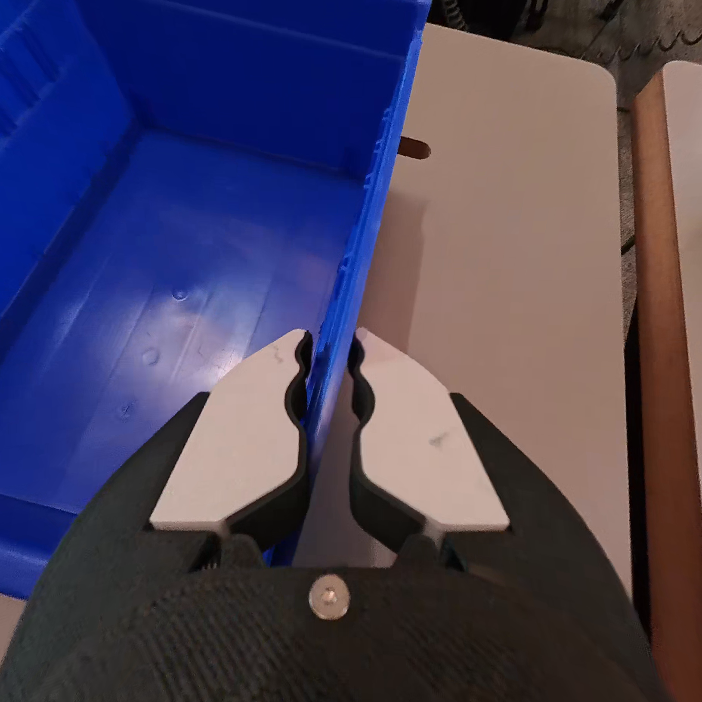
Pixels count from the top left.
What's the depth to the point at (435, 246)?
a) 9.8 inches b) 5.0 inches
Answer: a)
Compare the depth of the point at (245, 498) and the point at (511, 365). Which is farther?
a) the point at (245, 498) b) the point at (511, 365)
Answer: b)
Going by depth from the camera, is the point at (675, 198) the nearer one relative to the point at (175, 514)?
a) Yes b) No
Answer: b)
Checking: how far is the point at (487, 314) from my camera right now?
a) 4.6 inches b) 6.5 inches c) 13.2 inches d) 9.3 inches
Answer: d)
